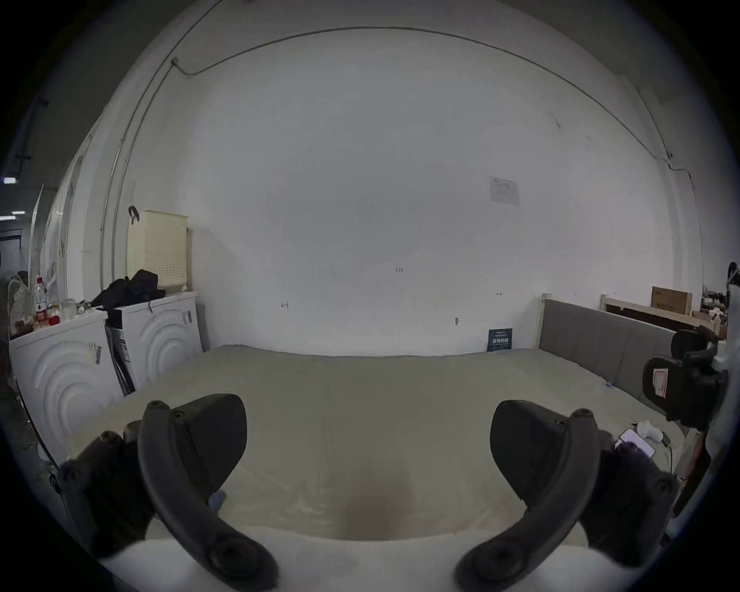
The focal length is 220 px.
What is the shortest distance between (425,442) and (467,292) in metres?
0.874

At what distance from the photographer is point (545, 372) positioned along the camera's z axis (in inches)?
30.19

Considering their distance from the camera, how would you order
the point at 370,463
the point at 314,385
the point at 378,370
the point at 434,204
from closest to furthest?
1. the point at 370,463
2. the point at 314,385
3. the point at 378,370
4. the point at 434,204

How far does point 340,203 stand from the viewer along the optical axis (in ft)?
3.616

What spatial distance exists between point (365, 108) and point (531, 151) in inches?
45.77

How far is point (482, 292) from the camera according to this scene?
115.0cm

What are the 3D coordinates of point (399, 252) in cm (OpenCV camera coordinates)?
(15.2, -23.7, 113.2)

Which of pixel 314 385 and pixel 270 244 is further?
pixel 270 244

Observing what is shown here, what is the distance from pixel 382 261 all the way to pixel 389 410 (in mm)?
739

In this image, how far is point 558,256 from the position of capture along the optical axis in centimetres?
110.7

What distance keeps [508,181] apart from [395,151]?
0.732 meters

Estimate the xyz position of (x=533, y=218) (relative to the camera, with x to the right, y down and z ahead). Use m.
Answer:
(1.046, -0.501, 1.087)

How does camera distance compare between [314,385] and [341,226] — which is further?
[341,226]

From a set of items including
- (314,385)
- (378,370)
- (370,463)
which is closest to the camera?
(370,463)

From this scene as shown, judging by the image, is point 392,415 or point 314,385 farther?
point 314,385

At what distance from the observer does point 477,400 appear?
669 mm

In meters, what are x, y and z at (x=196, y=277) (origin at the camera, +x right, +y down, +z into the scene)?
(-1.165, -0.130, 1.167)

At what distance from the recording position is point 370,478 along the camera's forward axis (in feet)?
1.248

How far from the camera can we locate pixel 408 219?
1.111 m

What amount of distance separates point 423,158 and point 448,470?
1.381 m

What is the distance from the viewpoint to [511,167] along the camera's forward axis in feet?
3.449

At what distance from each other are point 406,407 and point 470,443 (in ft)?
0.819

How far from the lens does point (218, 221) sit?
1123 millimetres
